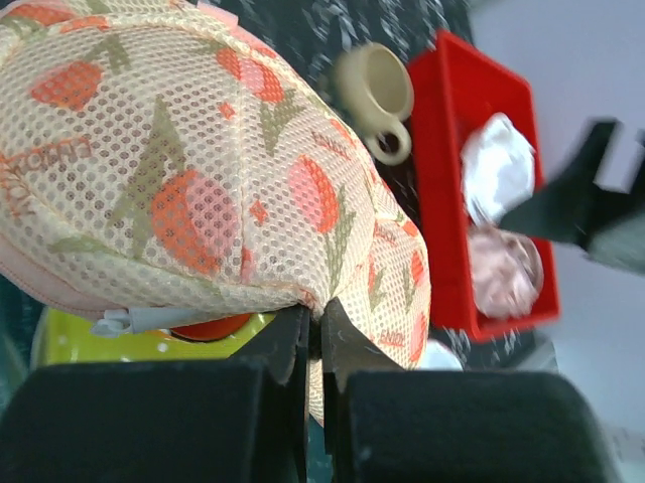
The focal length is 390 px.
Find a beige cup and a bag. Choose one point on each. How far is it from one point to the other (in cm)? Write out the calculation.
Beige cup: pixel (370, 95), depth ≈ 41.4 cm
Bag: pixel (184, 186), depth ≈ 10.5 cm
Offset across the image ≈ 16.7 cm
Depth offset = 41.4 − 10.5 = 30.9 cm
Distance = √(offset across the image² + depth offset²) = √(16.7² + 30.9²) = 35.1 cm
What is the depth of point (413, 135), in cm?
59.7
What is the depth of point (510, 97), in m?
0.73
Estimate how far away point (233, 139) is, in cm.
11.4
